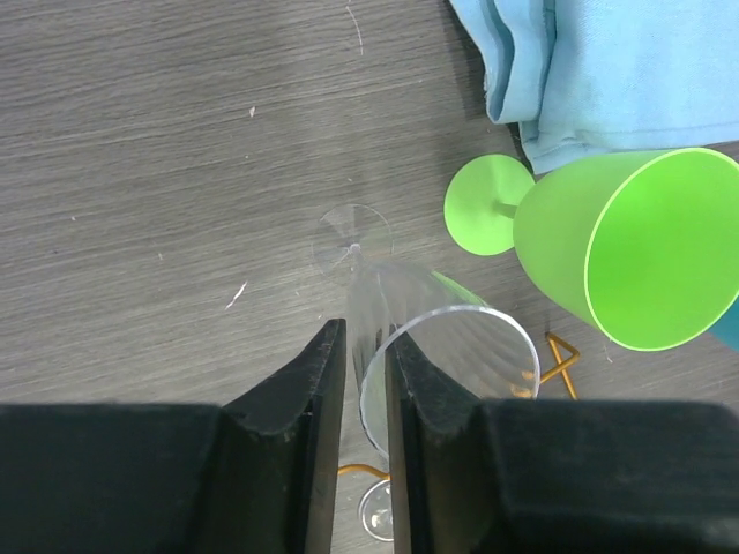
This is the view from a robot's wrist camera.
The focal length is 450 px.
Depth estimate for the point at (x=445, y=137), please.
Close to 0.316 metres.

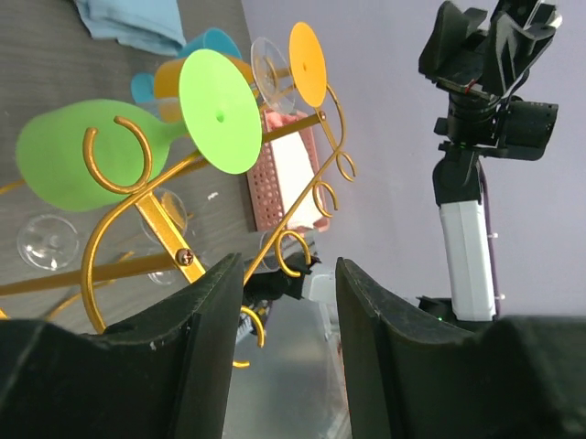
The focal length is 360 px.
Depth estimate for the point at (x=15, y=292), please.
Close to 0.283 metres.

